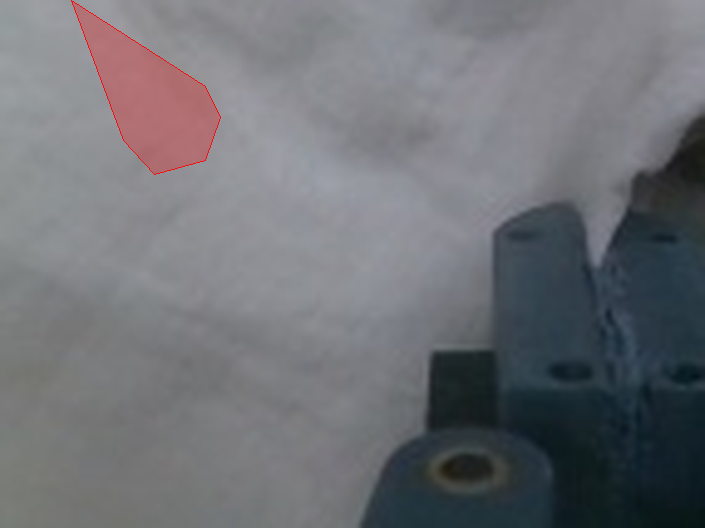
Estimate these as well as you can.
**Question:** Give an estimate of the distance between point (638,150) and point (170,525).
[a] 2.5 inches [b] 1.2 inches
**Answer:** [a]

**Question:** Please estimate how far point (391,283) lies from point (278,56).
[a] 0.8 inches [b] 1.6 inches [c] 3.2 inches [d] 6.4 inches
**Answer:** [b]

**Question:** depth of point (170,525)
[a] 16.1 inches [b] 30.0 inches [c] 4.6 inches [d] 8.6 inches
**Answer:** [c]

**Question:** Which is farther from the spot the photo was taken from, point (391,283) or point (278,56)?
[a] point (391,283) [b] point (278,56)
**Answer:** [b]

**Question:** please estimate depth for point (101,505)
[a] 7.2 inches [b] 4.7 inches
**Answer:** [b]

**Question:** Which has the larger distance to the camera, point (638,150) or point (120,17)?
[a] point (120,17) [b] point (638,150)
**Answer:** [a]

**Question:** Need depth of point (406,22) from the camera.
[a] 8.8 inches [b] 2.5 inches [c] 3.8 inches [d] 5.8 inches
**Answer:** [d]

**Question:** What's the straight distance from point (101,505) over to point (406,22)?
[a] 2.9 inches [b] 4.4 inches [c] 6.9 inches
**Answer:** [a]

